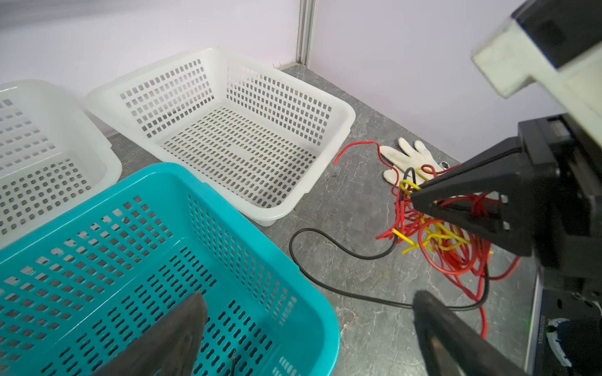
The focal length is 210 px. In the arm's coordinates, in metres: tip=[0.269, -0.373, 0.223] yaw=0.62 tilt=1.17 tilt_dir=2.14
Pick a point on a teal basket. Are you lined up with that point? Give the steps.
Teal basket: pixel (155, 242)
Going straight down, the gripper lands at: (284, 349)
Offset right in the image ~ -0.170 m
Offset up in the image ~ 0.104 m
Image right, in the arm's axes = (cos(yaw), sin(yaw)) = (cos(0.62), sin(0.62)) = (0.814, 0.581)
Image up, in the arm's axes = (-sin(yaw), cos(yaw)) = (-0.581, 0.814)
Move = offset right * image right + offset up * image up = -0.170 * (0.814, 0.581) + 0.104 * (-0.581, 0.814) = (-0.199, -0.014) m
Goal = tip + move = (0.269, -0.373) + (-0.199, -0.014) = (0.070, -0.387) m
Distance to move = sqrt((-0.199)**2 + (-0.014)**2) = 0.199 m
Lined up (within 0.02 m)? 0.199 >= 0.02, so no
